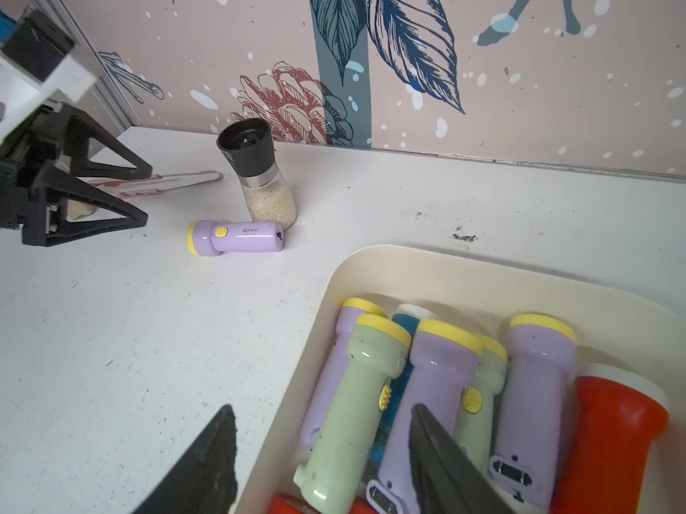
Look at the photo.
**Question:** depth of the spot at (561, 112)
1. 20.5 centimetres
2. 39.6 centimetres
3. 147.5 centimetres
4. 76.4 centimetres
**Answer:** 2

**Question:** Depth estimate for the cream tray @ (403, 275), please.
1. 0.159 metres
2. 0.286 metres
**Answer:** 2

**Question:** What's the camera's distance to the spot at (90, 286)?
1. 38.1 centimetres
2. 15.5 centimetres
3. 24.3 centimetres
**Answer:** 1

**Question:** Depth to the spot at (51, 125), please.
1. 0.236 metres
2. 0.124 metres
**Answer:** 1

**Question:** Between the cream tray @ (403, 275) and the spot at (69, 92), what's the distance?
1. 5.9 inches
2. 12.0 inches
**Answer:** 2

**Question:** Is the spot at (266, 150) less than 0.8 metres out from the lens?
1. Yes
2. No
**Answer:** 1

